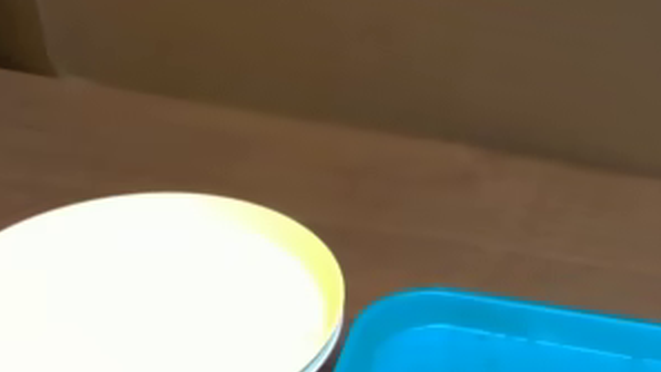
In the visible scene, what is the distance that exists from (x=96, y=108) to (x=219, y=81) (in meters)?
0.112

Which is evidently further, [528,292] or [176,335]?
[528,292]

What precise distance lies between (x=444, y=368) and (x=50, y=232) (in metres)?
0.218

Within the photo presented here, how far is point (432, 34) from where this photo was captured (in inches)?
23.65

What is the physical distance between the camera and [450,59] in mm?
605

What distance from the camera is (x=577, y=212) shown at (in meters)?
0.506

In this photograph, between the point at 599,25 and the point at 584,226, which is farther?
the point at 599,25

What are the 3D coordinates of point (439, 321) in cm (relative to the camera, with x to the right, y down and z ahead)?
(5.9, 7.3, 38.2)

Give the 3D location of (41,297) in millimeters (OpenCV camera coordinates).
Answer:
(-140, 57, 391)

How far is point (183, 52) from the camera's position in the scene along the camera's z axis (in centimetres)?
70.6

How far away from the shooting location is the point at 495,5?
57.0cm

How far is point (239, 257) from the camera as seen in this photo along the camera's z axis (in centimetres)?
42.3

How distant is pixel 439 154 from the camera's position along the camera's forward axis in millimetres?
586

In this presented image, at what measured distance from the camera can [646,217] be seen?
1.645 feet

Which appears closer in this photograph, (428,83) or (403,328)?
(403,328)

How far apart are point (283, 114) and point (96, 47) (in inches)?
7.50

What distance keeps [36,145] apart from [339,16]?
0.819 feet

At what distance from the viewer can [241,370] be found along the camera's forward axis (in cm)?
34.5

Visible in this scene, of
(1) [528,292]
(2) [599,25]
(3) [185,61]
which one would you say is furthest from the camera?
(3) [185,61]

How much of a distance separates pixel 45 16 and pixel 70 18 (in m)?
0.027

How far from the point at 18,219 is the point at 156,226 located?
0.102m

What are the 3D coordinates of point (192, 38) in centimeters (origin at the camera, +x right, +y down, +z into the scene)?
(-11.7, -12.9, 69.4)

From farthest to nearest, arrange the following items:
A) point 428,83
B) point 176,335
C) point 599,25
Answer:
point 428,83
point 599,25
point 176,335
